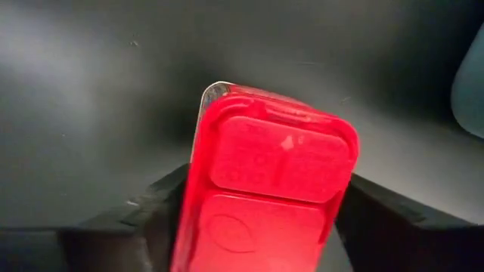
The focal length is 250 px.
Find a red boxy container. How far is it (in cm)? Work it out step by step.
Location: (274, 155)
Opposite edges: (188, 175), (339, 203)
Size in the image = √((339 − 188)² + (203 − 175)²) = 154 px
Real size ≈ 5.1 cm
Depth = focal length × real size / size in the image = 250 × 5.1 / 154 = 8.3 cm
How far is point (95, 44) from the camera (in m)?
0.132
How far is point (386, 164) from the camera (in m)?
0.172
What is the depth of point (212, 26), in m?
0.137
